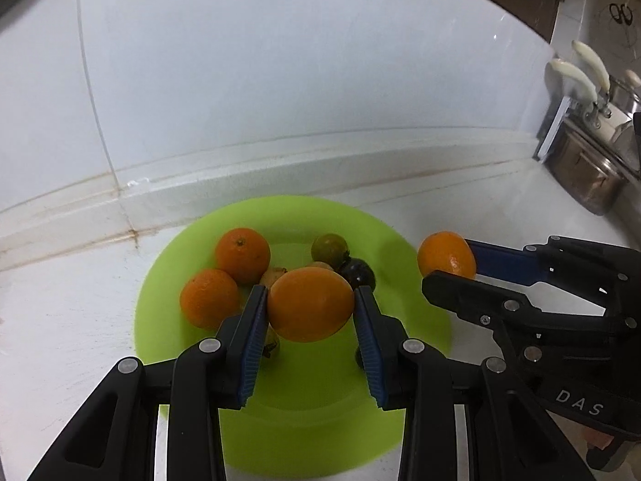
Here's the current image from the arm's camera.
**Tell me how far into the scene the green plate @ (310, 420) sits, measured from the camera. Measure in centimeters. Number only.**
13.5

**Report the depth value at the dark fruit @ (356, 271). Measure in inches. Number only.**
7.5

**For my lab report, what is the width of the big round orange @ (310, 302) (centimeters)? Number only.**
3.4

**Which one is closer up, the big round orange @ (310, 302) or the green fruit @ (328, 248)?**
big round orange

